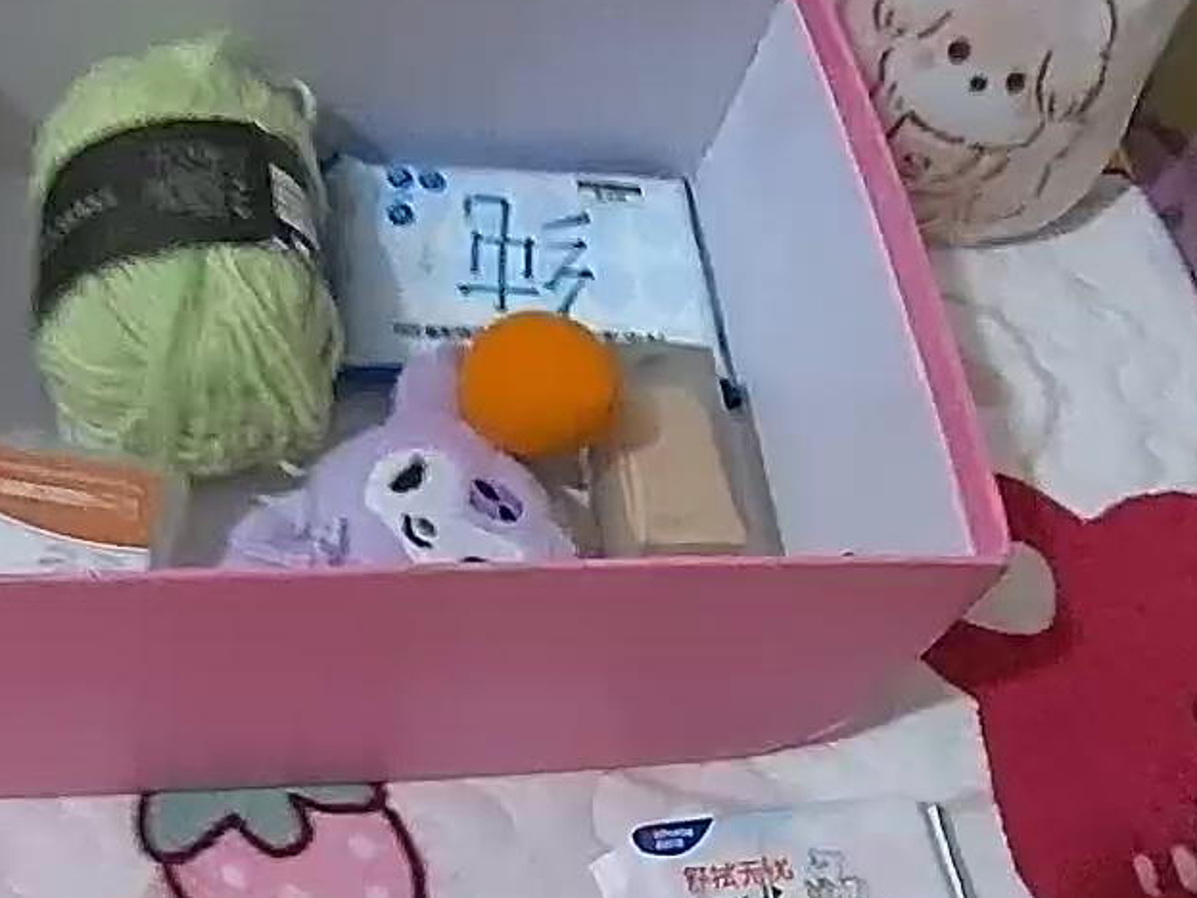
The vertical direction in the picture that takes the blue-and-white pack at (522, 258) to the tan block at (680, 488) is down.
Sliding the pink box at (350, 670) over to the orange ball at (541, 386) would move it in the image in this vertical direction: up.
The orange-and-white packet at (4, 507) lies, in relation to the pink box at (350, 670), on the left side of it in the image.
The answer for where the pink box at (350, 670) is vertically in the image relative to the orange-and-white packet at (4, 507) is down.
